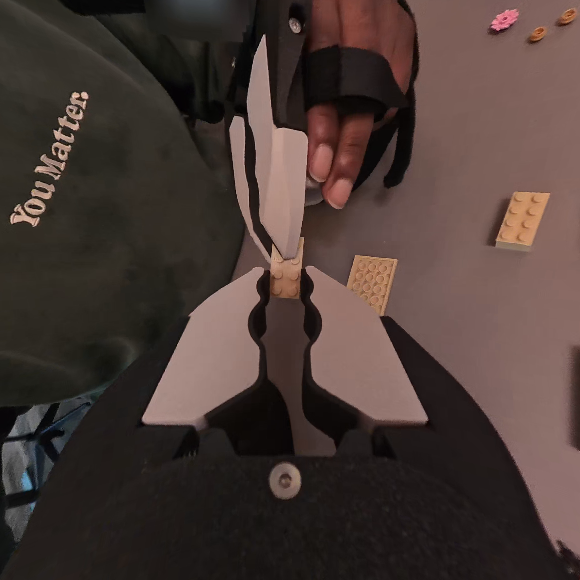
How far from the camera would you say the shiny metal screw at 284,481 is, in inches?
2.1 in
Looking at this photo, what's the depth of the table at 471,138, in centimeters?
19.7 cm
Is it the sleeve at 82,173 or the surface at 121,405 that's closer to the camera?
the surface at 121,405
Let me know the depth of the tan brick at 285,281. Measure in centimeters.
14.0 cm
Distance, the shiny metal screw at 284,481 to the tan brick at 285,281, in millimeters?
96 mm
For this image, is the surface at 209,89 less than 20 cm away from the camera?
nope
